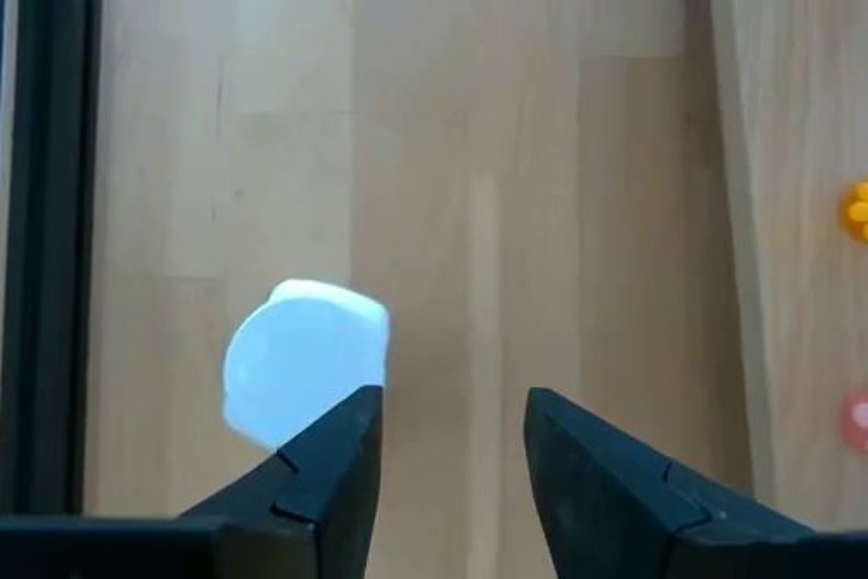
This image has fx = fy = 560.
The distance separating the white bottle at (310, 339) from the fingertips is 1.8in.
